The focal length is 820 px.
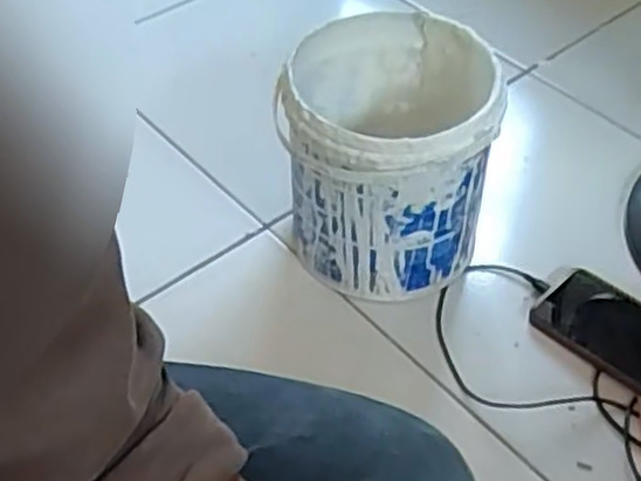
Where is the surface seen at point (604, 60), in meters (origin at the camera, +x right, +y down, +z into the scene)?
(0.352, -0.223, 1.012)

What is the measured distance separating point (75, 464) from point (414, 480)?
0.549ft

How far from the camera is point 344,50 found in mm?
757

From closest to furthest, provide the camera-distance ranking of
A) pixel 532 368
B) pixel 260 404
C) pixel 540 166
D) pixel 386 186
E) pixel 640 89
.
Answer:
pixel 260 404, pixel 386 186, pixel 532 368, pixel 540 166, pixel 640 89

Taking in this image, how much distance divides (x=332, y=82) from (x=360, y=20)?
6.5cm

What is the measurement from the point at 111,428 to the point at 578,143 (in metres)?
0.769

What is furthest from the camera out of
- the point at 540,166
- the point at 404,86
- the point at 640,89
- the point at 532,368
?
the point at 640,89

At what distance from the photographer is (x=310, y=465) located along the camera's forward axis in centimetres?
37.2

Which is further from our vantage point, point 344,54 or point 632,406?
point 344,54

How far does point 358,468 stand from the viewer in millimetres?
367

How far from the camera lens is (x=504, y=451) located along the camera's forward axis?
2.169 ft

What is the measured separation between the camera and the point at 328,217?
70.3 centimetres

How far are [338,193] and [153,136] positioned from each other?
33.0 centimetres

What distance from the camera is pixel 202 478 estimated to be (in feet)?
0.938

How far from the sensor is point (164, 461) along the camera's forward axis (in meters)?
0.277

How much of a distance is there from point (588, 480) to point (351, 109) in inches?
15.66

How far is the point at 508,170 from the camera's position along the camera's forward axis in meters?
0.884

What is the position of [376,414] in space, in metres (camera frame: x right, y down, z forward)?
(0.027, 0.086, 0.402)

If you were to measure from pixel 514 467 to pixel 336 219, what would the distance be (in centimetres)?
24.8

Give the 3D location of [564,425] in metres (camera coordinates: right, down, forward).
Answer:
(0.199, 0.151, 0.666)

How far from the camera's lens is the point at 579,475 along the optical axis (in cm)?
63.8

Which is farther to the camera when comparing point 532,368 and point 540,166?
point 540,166

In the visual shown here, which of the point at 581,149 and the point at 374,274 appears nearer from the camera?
the point at 374,274
